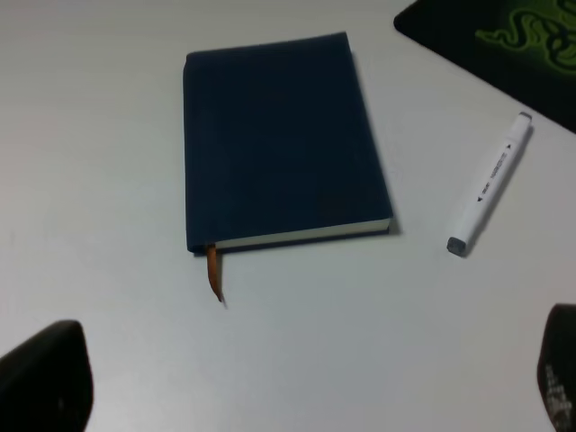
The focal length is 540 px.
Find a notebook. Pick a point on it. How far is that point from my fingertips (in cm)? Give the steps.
Where the fingertips would meet: pixel (307, 352), depth ≈ 12.4 cm
Notebook: pixel (274, 145), depth ≈ 44.9 cm
Ahead = object depth - fingertip depth = 44.9 - 12.4 = 32.5 cm
Right of the fingertips ≈ -1.8 cm
Down from the fingertips ≈ -9.1 cm
Total distance = √(ahead² + right² + down²) = √(32.5² + (-1.8)² + (-9.1)²) = 33.8 cm
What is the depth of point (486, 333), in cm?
37.7
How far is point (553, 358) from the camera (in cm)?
11.7
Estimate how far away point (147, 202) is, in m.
0.445
